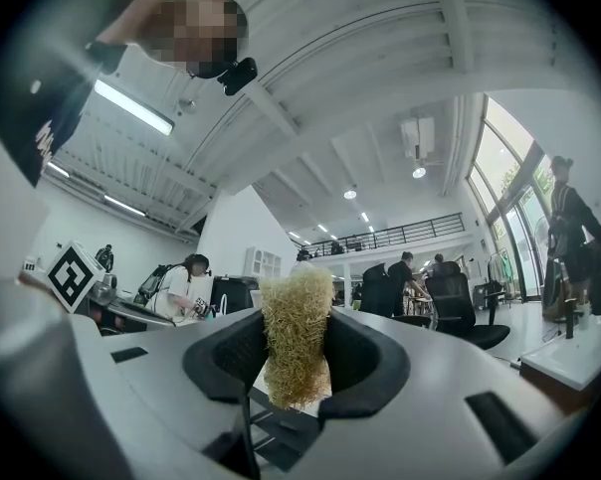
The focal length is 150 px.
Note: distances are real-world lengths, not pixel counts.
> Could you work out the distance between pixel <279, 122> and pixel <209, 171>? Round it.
The 3D distance between pixel <279, 122> and pixel <209, 171> comes to 1.5 m.
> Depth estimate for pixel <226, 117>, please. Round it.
The photo places pixel <226, 117> at a depth of 1.3 m.
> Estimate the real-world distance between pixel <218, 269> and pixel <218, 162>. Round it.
A string stretched from pixel <218, 269> to pixel <218, 162> would measure 1.6 m.
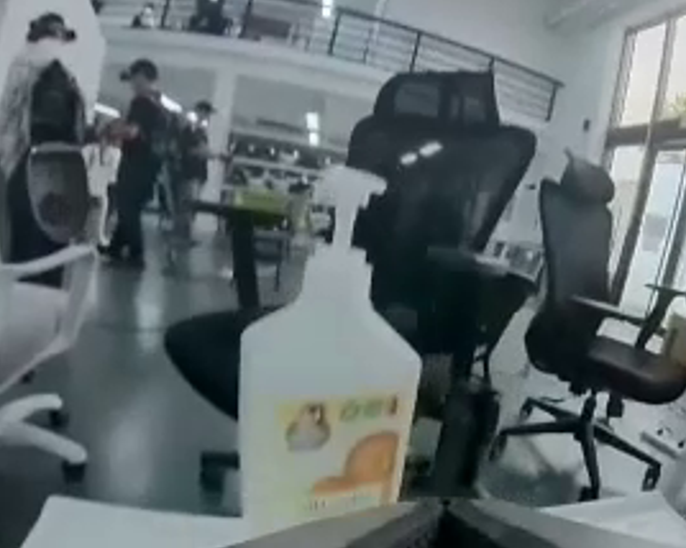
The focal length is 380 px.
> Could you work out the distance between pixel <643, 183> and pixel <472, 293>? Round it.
The 3D distance between pixel <643, 183> and pixel <472, 293> comes to 5.1 m.
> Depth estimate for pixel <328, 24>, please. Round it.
The photo places pixel <328, 24> at a depth of 5.4 m.
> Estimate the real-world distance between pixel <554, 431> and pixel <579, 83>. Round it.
A string stretched from pixel <554, 431> to pixel <579, 83> would measure 6.1 m.
